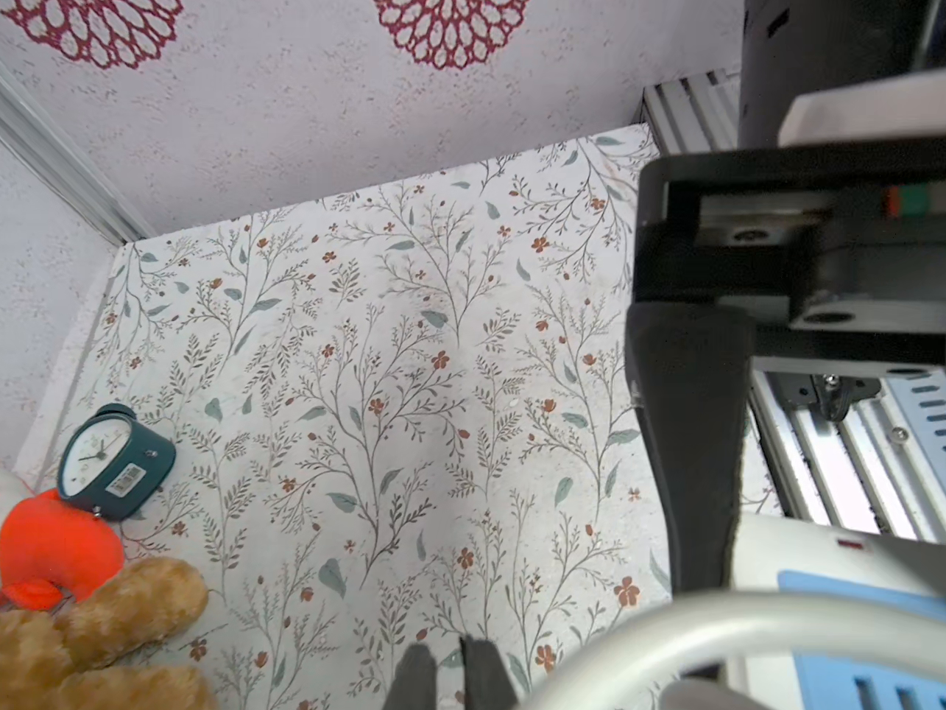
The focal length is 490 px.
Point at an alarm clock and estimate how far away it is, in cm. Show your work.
Pixel: (116, 460)
Edges: (73, 435), (147, 496)
Apparent size = sqrt((147 - 73)^2 + (496 - 435)^2) = 96 px
Physical size: about 9.3 cm
Distance from the camera = focal length * physical size / apparent size = 490 * 9.3 / 96 = 47.5 cm
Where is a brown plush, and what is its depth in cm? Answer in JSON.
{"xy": [18, 706], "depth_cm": 32.9}
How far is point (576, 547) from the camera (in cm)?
38.7
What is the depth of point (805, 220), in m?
0.09
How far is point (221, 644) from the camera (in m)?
0.42
